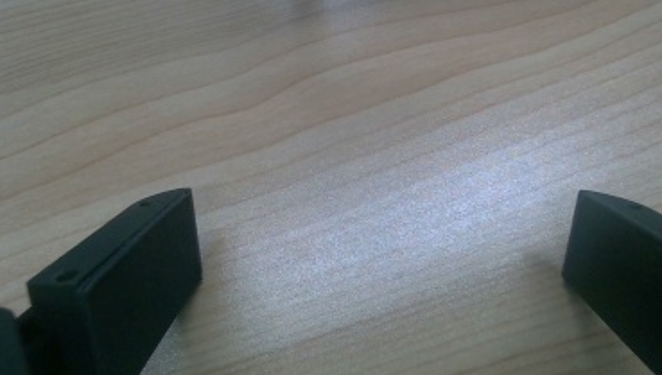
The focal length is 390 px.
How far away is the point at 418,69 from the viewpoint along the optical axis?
12.7cm

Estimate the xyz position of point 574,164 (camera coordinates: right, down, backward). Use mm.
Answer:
(72, -7, -110)

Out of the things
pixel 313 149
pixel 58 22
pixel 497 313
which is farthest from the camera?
pixel 58 22

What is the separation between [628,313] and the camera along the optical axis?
0.217 ft

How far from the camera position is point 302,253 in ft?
0.33

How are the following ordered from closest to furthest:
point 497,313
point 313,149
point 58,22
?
point 497,313 → point 313,149 → point 58,22

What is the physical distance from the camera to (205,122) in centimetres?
12.1

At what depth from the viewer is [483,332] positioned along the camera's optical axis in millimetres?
92

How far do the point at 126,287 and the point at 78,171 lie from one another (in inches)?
2.69

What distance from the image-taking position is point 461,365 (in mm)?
89

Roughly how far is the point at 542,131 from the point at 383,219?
58 mm

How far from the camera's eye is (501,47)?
131 millimetres

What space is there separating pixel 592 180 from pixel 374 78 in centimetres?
7.2

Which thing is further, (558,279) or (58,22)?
(58,22)

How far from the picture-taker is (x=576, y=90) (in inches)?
4.78

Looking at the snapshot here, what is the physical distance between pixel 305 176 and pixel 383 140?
0.03 meters

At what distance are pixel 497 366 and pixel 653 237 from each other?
4.6 centimetres

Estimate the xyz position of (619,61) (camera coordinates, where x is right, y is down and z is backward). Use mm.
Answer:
(98, -43, -126)

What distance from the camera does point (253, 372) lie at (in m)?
0.09

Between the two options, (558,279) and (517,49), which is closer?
(558,279)

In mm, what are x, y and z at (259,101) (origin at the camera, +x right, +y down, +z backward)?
(-22, -27, -124)

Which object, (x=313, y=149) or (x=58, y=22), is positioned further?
(x=58, y=22)
